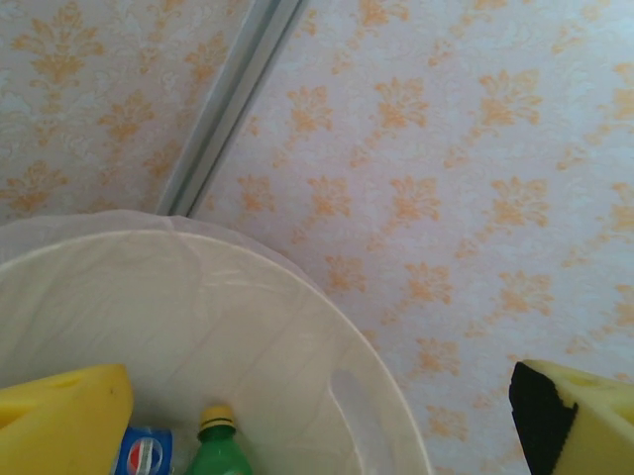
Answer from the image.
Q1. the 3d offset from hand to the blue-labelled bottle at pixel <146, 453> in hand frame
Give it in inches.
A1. 5.6 in to the left / 9.1 in down / 5.6 in forward.

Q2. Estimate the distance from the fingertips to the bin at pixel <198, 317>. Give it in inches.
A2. 9.2 in.

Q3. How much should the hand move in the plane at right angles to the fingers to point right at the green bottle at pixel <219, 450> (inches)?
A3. 3.1 in to the left / 8.5 in down.

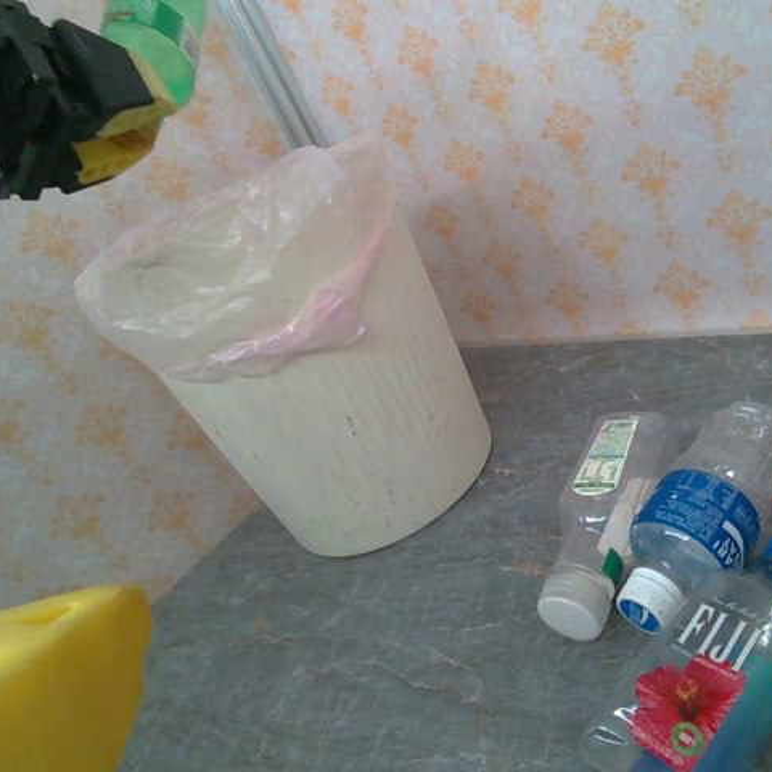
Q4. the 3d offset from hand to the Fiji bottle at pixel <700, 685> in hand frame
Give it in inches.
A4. 4.0 in to the right / 6.6 in down / 4.7 in forward.

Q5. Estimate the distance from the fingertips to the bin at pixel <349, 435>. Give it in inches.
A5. 15.7 in.

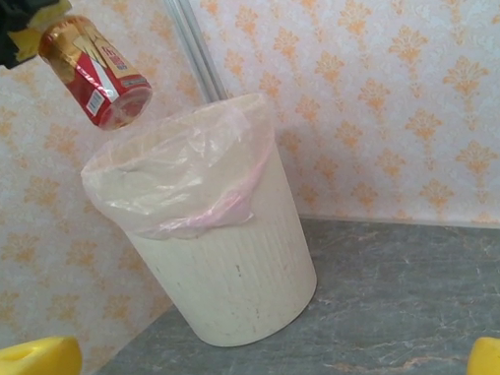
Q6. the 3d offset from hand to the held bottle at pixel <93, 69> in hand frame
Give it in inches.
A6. 6.3 in to the left / 1.5 in up / 11.5 in forward.

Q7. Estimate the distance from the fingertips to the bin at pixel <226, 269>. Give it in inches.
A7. 15.5 in.

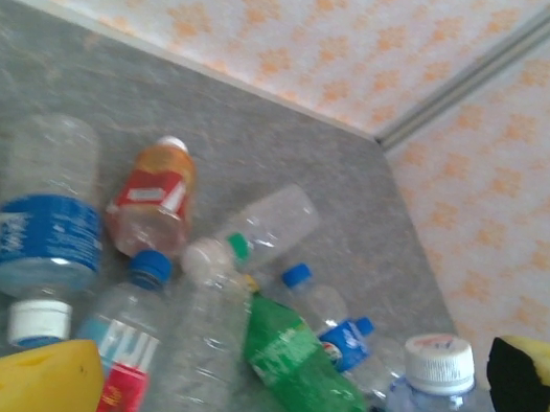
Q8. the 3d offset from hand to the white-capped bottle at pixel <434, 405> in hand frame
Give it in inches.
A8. 2.6 in to the right / 3.7 in down / 2.5 in forward.

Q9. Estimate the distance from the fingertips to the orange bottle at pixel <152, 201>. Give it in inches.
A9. 9.6 in.

